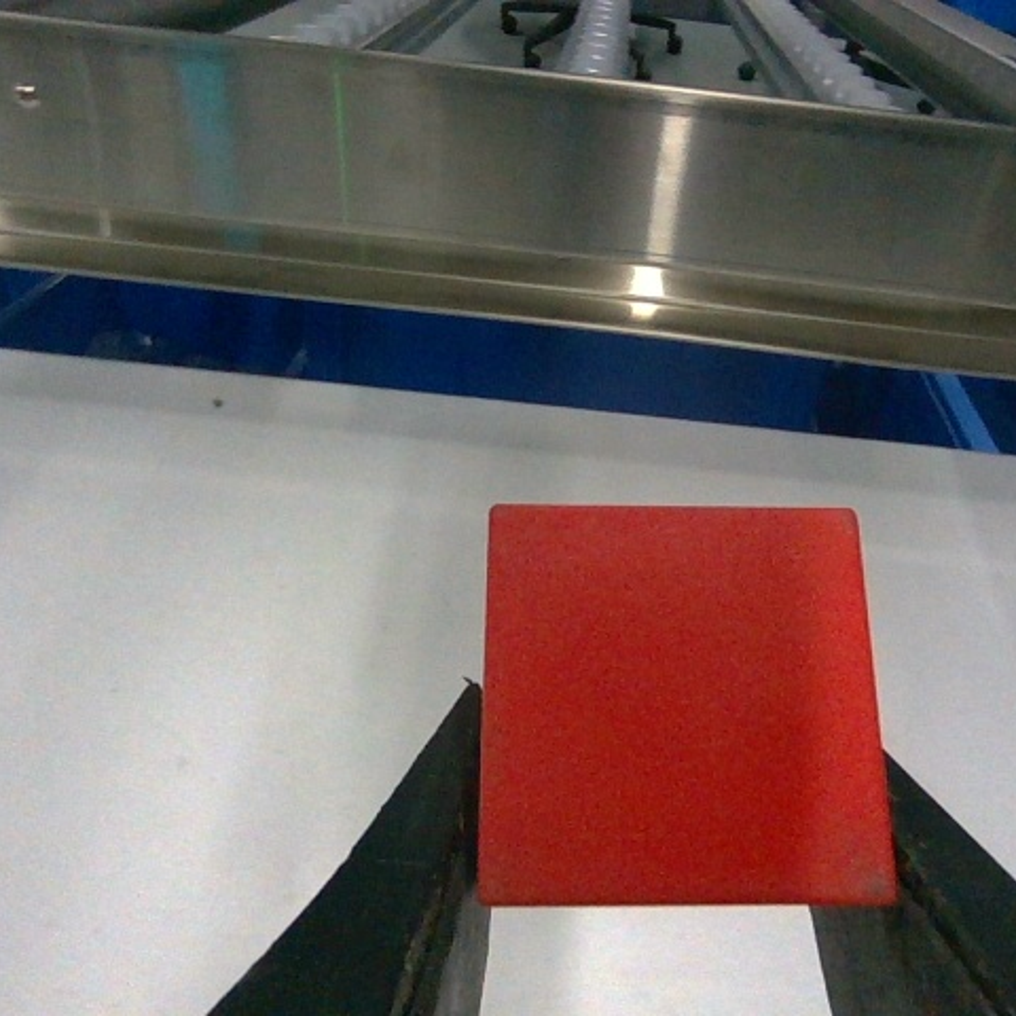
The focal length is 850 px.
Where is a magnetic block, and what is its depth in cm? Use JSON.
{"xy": [678, 636], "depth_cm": 7.8}
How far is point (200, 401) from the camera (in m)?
0.431
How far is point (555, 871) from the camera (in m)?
0.072
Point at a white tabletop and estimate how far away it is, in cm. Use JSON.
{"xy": [153, 636], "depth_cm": 33.9}
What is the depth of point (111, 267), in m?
0.361
